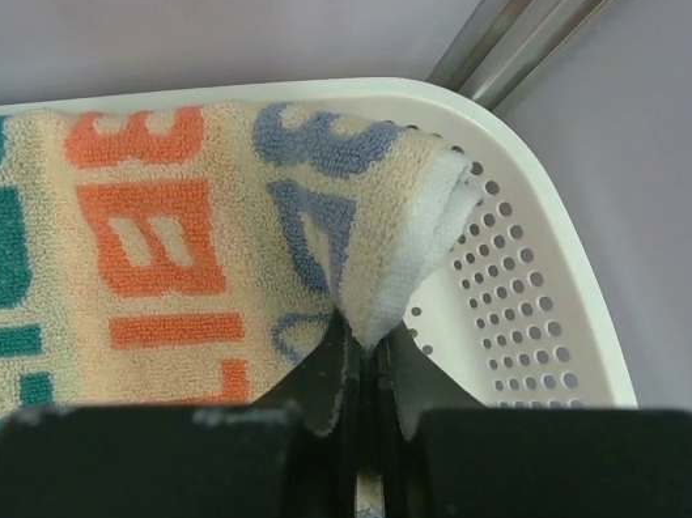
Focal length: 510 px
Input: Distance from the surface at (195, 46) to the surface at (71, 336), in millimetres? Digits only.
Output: 106
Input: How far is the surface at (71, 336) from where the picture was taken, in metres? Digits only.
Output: 0.168
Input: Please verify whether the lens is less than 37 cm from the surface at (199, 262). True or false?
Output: True.
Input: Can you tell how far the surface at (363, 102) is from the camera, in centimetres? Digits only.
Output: 21.1
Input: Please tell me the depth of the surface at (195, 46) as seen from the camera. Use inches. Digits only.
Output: 7.1
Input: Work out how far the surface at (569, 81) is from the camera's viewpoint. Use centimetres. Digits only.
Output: 20.2
